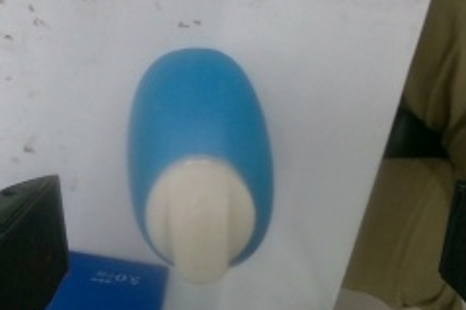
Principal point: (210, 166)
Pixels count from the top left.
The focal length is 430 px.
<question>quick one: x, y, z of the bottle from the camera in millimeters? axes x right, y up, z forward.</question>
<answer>(-4, 8, 135)</answer>
